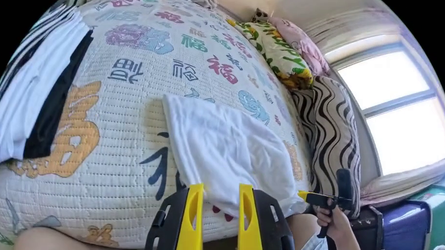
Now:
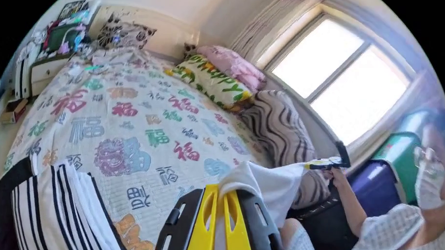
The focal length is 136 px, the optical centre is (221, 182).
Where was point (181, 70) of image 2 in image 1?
[245, 26]
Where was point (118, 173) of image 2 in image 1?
[122, 44]
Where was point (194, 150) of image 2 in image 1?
[234, 74]
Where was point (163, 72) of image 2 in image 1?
[226, 20]
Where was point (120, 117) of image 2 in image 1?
[161, 18]
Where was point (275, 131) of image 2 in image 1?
[328, 117]
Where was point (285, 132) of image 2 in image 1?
[338, 123]
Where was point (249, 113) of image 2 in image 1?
[302, 94]
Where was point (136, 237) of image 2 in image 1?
[83, 112]
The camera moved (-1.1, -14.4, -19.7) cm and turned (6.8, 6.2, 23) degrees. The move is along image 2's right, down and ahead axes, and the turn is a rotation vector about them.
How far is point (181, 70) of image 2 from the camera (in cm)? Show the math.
Same point in image 1: (245, 26)
Lens distortion: too large to triangulate
Estimated depth ≈ 107.2 cm
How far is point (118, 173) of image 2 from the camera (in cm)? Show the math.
Same point in image 1: (122, 44)
Lens distortion: too large to triangulate
Estimated depth ≈ 34.6 cm
